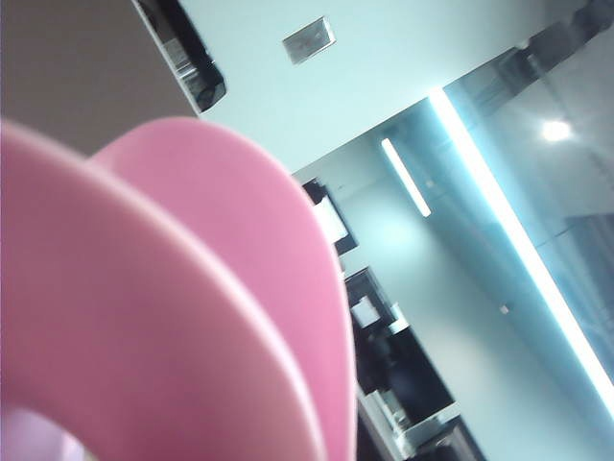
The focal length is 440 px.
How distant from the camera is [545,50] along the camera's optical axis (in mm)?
2330

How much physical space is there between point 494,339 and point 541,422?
84.8 centimetres

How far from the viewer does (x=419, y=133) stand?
4.521 metres

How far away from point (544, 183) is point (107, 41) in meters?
3.063

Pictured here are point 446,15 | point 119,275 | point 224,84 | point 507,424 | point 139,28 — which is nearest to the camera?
point 119,275

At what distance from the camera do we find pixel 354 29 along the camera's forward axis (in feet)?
5.946

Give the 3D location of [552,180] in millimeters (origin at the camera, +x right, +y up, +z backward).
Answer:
(1577, 322, -2887)

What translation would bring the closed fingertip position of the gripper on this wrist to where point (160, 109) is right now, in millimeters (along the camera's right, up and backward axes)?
(-168, 177, -414)

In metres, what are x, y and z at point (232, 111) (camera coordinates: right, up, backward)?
(-0.349, 0.511, -1.907)

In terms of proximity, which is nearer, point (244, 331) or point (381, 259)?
point (244, 331)

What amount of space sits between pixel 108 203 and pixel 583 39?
257.2 centimetres

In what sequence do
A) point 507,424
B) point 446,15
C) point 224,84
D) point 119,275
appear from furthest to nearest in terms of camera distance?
point 507,424 → point 446,15 → point 224,84 → point 119,275

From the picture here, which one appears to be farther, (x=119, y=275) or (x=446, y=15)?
(x=446, y=15)

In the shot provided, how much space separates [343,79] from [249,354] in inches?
78.48

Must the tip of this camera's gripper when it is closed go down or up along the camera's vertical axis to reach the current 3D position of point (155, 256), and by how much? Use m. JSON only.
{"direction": "up", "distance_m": 0.033}

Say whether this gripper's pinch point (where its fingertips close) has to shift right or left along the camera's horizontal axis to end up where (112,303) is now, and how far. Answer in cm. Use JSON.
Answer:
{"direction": "left", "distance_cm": 2.1}

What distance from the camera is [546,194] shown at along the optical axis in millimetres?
3025

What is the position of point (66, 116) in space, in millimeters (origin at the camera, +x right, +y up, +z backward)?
(-291, 133, -518)

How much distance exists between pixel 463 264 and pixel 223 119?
3580 mm

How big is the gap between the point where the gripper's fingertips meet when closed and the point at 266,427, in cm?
2.7

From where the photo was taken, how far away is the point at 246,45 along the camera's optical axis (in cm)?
174.1

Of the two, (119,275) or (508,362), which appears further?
(508,362)

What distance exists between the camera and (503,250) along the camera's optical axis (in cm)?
417.0

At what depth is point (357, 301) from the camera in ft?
11.456

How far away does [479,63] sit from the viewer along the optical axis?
81.09 inches

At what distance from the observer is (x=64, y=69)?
512mm

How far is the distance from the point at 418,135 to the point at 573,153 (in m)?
2.066
